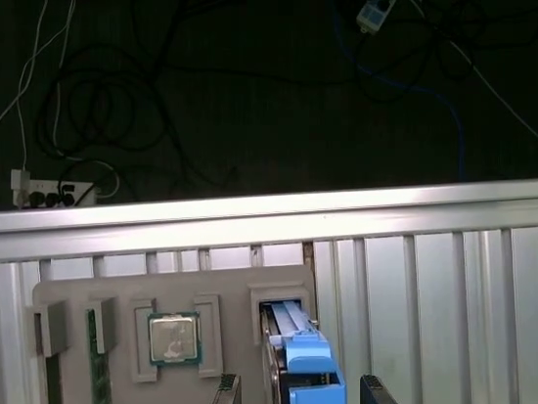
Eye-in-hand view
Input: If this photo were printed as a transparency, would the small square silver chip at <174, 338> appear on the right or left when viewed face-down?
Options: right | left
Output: right
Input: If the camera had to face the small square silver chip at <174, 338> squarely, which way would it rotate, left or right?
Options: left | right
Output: left
